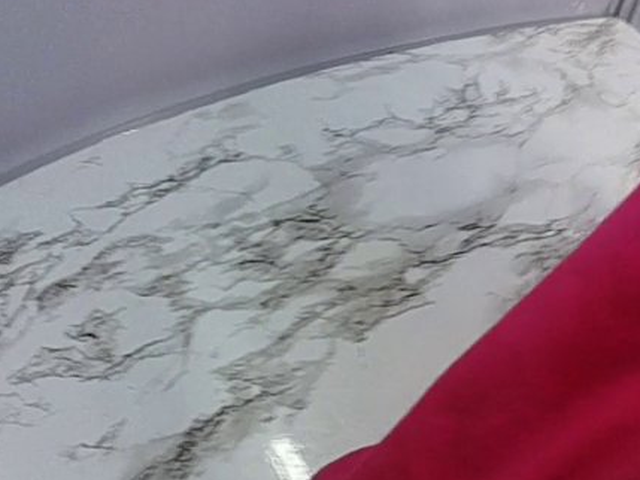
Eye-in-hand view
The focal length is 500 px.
At what distance from the camera does the spot at pixel (99, 33) appear, in millimetres? Tell me briefly.
That's 312 millimeters.

Where along the depth axis is the spot at pixel (179, 206), counting from the camera, in millimetres? Tell me briefly.
The depth is 302 millimeters.

How far is the spot at pixel (601, 42) from where the picture was taken, in millimetres? Tell me briefly.
Estimated at 472 millimeters.

Figure out whether the spot at pixel (634, 175) or the spot at pixel (358, 449) is nearer the camera. Tell me briefly.
The spot at pixel (358, 449) is nearer.

How far is the spot at pixel (94, 6) from me, looking through this camera, in millimetres? Tell me briefly.
Around 295 millimeters.

I want to know how far the spot at pixel (406, 42) is from the camera. Answer in millimetres. Tell me briefly.
448 millimeters or so.

Between the spot at pixel (94, 6) and the spot at pixel (601, 42), how far is it, in millimetres? Tell me briefly.
It's about 502 millimeters.

